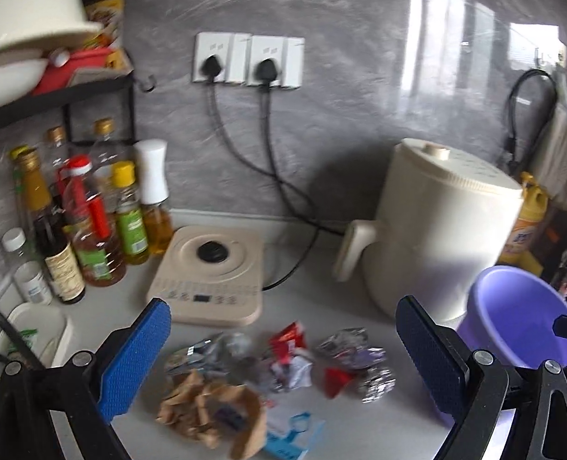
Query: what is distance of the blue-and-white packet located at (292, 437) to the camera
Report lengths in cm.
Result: 23.9
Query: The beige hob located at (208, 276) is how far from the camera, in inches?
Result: 16.9
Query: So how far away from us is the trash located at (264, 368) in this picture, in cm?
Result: 28.8
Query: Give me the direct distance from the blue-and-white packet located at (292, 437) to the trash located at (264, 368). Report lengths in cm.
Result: 8.6
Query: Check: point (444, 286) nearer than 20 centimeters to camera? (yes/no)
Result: no
